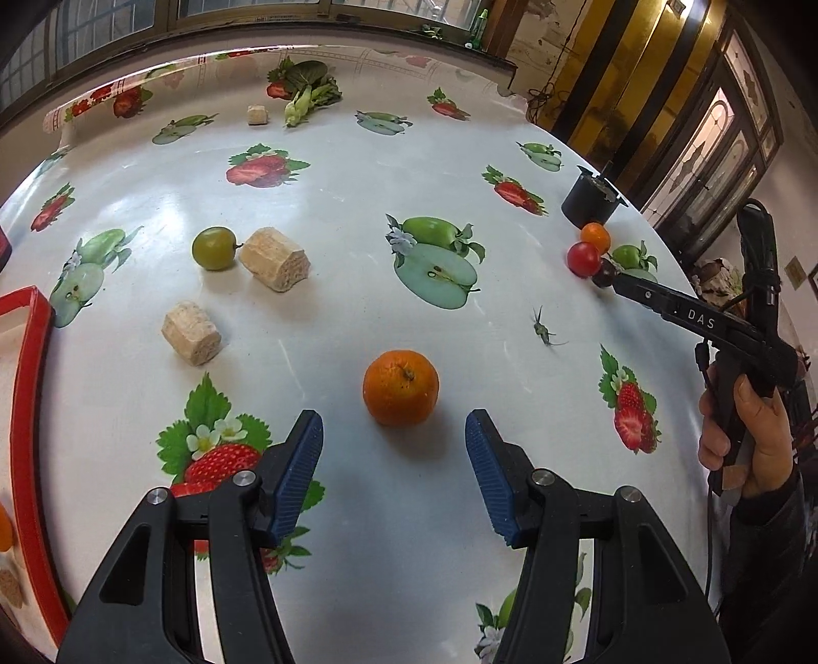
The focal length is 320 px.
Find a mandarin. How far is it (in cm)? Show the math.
Location: (402, 388)
Edges: (362, 388), (439, 388)
Span in the image = 439 − 362 = 77 px
Actual span ≈ 3.3 cm
Distance from the camera = focal length × actual span / span in the image = 320 × 3.3 / 77 = 13.7 cm
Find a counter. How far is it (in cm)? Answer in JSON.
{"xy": [332, 214], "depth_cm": 21.4}
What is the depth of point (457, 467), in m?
0.140
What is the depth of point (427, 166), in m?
0.289
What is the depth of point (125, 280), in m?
0.148
